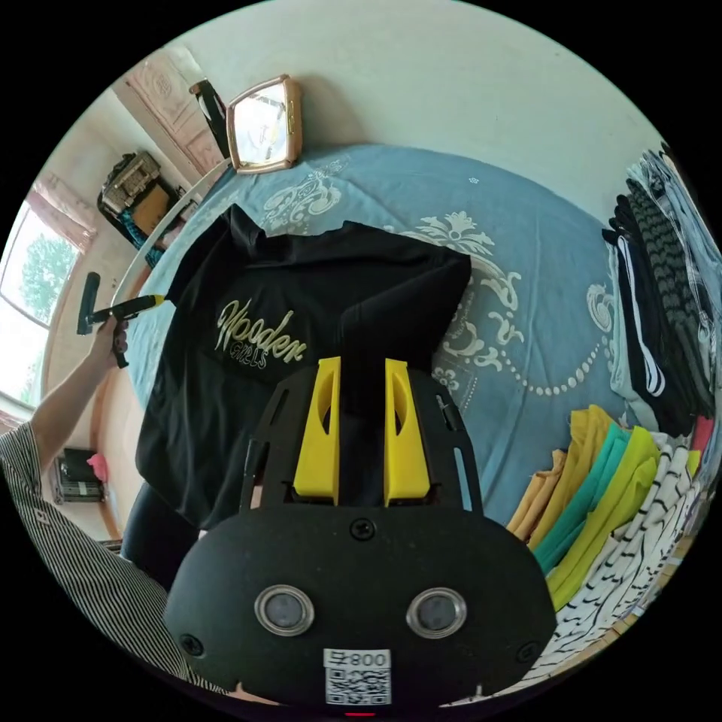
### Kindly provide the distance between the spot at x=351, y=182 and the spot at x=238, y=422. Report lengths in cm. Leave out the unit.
62.4

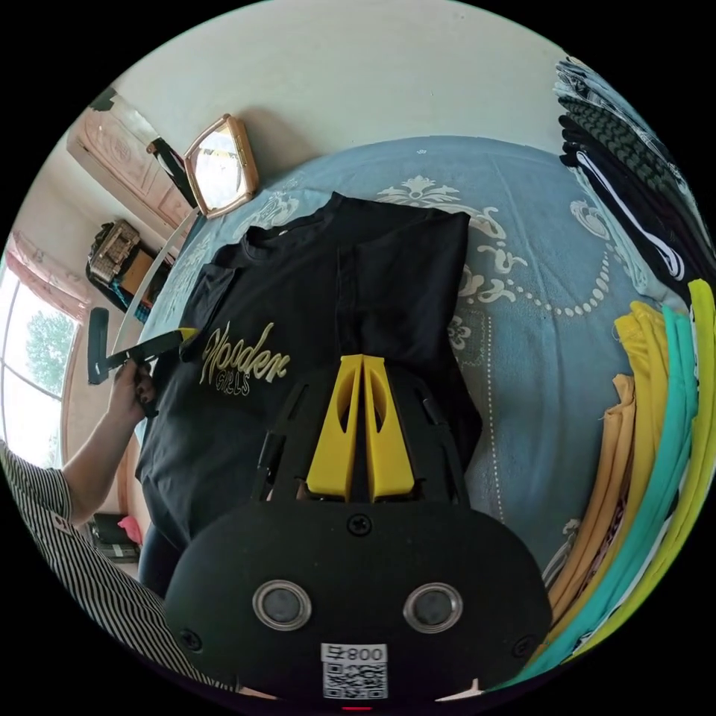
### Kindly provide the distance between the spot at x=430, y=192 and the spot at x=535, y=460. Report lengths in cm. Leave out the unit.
42.4

